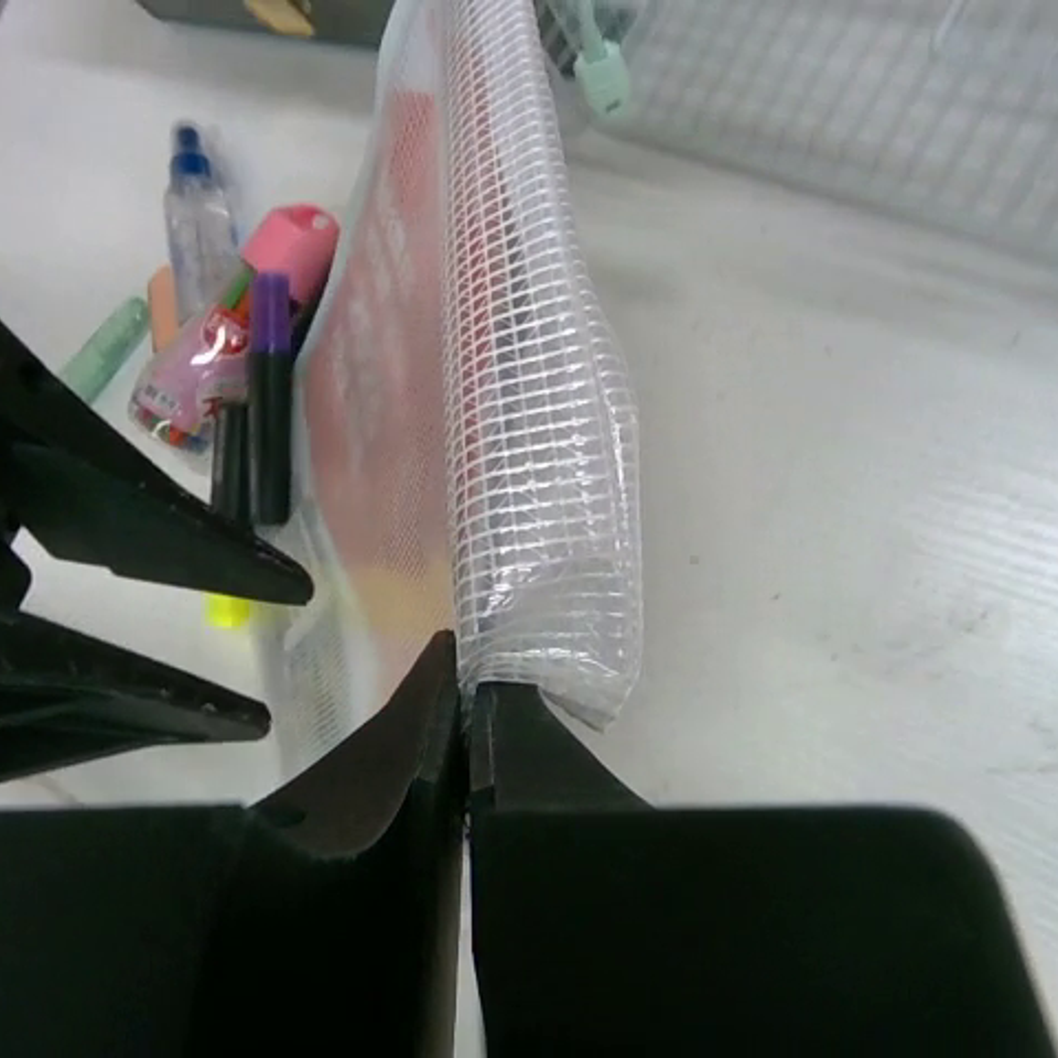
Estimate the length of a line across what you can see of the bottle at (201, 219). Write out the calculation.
True size ≈ 3.4 cm
Opposite edges: (166, 224), (231, 216)
Size in the image = sqrt((231 - 166)^2 + (224 - 216)^2) = 65 px
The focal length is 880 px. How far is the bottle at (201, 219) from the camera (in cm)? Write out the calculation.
Depth = focal length * true size / size in the image = 880 * 3.4 / 65 = 46.0 cm
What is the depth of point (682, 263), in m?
0.35
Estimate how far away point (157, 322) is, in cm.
46.7
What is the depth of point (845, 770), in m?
0.28
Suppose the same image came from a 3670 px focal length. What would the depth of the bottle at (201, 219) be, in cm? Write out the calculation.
Depth = focal length * true size / size in the image = 3670 * 3.4 / 65 = 192.0 cm
